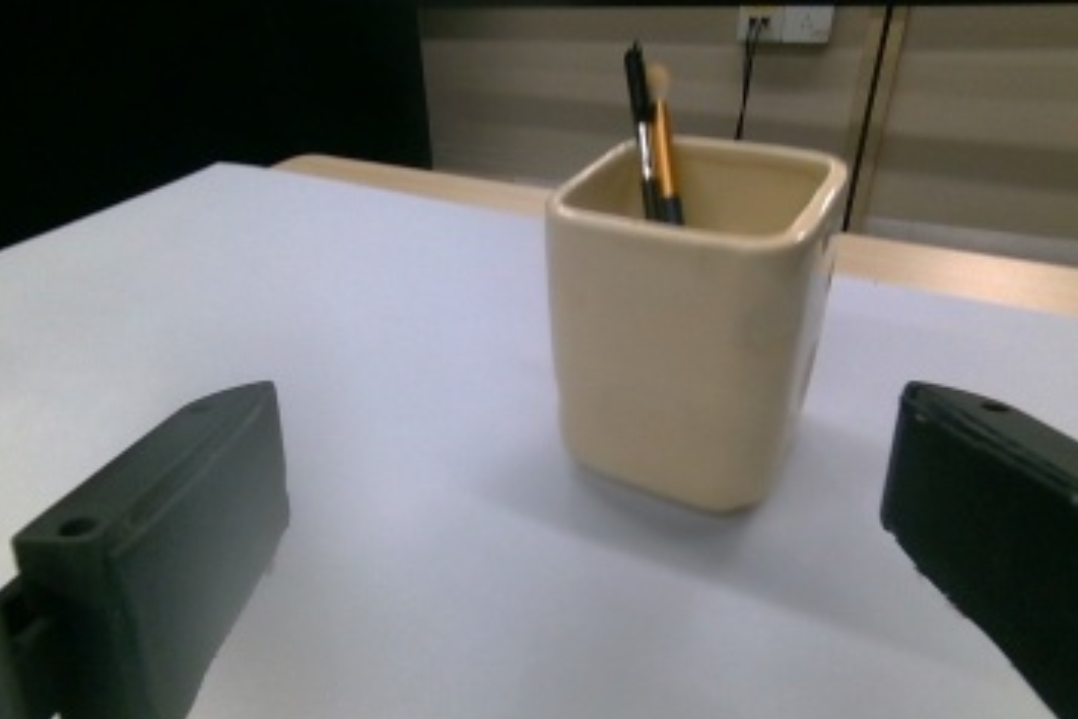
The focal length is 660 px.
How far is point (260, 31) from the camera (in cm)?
104.8
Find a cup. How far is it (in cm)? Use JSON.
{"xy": [686, 303], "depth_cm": 19.0}
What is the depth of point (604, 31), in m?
1.442
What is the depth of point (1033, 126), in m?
1.161
